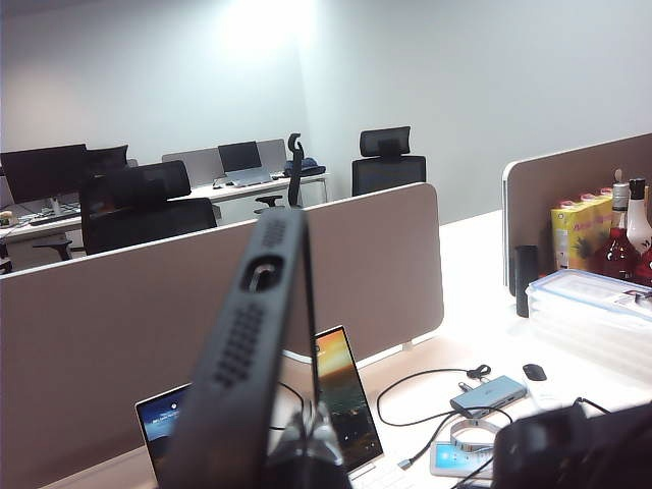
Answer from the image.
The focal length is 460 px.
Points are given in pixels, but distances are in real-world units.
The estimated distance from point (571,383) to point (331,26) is 4.08 metres.
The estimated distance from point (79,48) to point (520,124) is 3.82 metres.
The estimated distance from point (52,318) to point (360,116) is 3.77 metres.
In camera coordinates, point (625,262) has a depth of 0.98 metres.
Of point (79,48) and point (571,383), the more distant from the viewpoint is point (79,48).
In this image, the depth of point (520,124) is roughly 2.69 metres.
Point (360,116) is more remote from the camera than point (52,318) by 3.50 metres.
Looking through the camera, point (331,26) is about 4.20 metres away.
